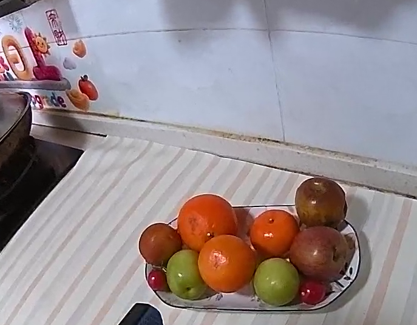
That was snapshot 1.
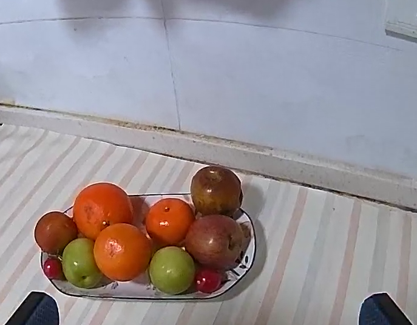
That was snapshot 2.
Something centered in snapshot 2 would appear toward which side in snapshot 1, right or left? right
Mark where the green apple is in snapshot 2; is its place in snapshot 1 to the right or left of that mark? right
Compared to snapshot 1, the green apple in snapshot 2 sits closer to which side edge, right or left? left
